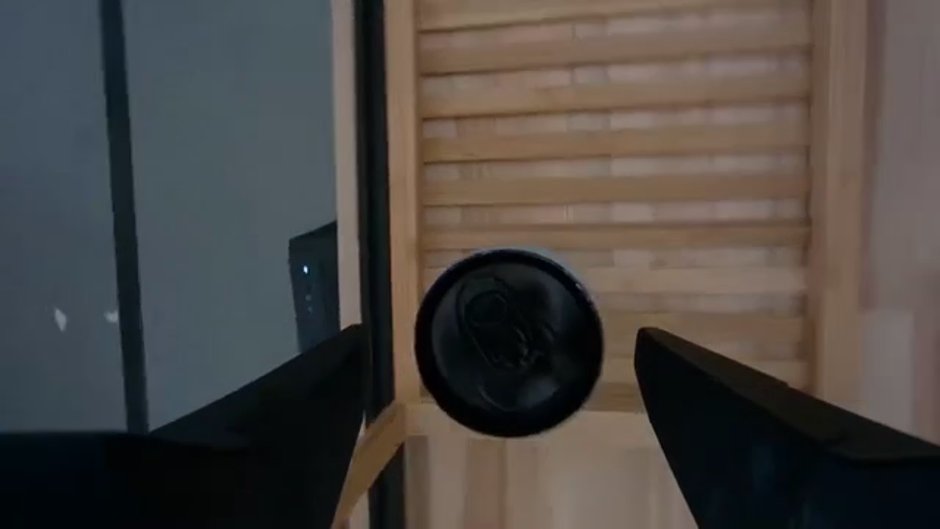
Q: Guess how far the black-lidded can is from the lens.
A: Looks like 136 millimetres.
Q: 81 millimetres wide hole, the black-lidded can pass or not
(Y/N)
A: Y
